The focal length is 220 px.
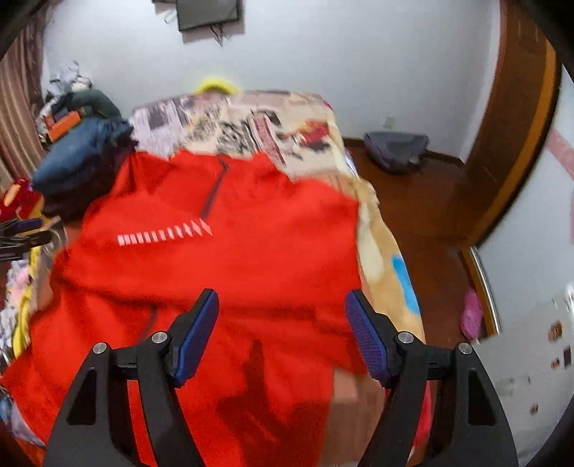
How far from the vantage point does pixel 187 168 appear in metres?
0.400

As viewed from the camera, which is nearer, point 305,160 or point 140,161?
point 140,161

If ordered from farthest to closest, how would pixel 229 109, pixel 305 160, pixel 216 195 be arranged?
1. pixel 229 109
2. pixel 305 160
3. pixel 216 195

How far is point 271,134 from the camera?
1.908ft

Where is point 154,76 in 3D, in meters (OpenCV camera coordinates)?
(-0.884, -1.127, 1.055)

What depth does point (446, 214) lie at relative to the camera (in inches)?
42.46

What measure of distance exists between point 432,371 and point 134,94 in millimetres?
1928

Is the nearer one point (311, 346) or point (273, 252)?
point (311, 346)

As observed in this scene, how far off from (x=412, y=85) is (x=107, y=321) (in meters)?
1.832

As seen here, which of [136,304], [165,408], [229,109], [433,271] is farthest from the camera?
[433,271]

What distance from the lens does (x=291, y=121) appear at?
615mm

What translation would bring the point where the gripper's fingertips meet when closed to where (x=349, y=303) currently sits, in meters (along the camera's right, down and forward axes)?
(0.035, -0.003, -0.023)

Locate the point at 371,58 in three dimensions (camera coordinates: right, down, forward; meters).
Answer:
(0.581, -1.142, 0.977)

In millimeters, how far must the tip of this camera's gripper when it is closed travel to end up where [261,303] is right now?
66

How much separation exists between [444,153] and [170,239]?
210.5 cm

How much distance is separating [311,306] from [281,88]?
145.9 cm

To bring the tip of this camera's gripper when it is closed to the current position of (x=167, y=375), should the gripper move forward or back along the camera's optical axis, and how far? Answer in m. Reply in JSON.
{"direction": "back", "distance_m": 0.073}

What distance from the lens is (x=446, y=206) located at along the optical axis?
44.21 inches

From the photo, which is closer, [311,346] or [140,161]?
[311,346]

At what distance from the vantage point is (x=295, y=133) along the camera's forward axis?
0.590 m

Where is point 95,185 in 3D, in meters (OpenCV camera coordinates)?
(-0.369, -0.103, 0.320)

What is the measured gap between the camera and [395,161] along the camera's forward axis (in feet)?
3.903

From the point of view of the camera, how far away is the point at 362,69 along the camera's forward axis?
3.463 feet

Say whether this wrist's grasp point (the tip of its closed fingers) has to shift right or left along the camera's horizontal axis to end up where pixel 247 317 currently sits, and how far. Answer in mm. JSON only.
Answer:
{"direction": "left", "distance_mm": 29}

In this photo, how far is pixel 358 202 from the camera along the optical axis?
294 mm

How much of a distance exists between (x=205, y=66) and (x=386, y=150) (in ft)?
4.226

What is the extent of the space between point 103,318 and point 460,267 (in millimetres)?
1305
